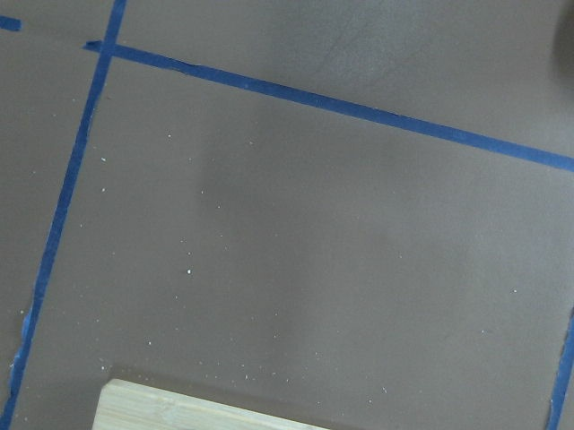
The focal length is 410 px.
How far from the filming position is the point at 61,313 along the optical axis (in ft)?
1.052

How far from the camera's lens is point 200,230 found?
0.320m

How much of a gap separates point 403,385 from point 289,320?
3.92 inches

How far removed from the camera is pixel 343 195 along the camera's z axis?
12.54 inches

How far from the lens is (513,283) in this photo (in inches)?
12.41

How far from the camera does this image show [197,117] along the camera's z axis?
12.65 inches

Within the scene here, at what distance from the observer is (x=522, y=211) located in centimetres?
31.6

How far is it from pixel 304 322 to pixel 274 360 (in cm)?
3.7

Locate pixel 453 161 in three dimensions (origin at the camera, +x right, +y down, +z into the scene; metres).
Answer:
(0.126, -0.040, 0.317)

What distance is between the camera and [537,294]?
0.315 m

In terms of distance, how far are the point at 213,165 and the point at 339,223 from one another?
0.107 metres

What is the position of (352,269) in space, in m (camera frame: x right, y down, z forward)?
(0.049, 0.043, 0.318)

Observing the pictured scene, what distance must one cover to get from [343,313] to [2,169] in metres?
0.288

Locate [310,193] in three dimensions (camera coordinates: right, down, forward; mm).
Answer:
(17, -15, 319)

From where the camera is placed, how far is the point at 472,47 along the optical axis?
31.9 cm

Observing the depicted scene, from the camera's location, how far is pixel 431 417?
31.4 cm

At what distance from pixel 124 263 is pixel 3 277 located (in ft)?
0.314

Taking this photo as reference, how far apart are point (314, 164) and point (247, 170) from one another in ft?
0.171
